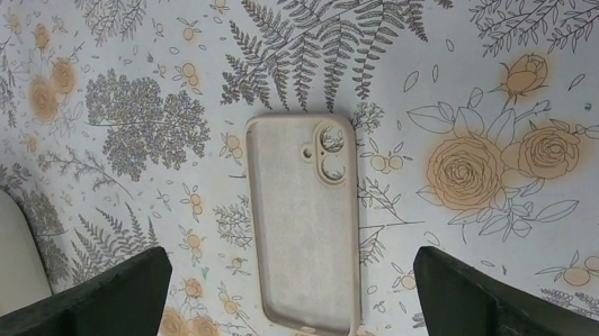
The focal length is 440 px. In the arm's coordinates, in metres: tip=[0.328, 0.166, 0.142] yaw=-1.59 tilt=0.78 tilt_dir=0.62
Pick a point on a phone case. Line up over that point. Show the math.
Phone case: at (301, 155)
Going straight down, the gripper lands at: (404, 184)
Error right in the image: about -0.067 m
Error up in the image: about 0.013 m
Image right, in the arm's axes = (cos(yaw), sin(yaw)) = (cos(-1.59), sin(-1.59)) = (-0.019, -1.000)
Image up, in the arm's axes = (-sin(yaw), cos(yaw)) = (1.000, -0.019)
Move = error right * image right + error up * image up = -0.067 * (-0.019, -1.000) + 0.013 * (1.000, -0.019) = (0.014, 0.067) m
New position = tip + move = (0.328, 0.166) + (0.014, 0.067) = (0.342, 0.233) m
Length of the move = sqrt(0.014^2 + 0.067^2) = 0.068 m
Already lined up (within 0.02 m)? 0.068 >= 0.02, so no
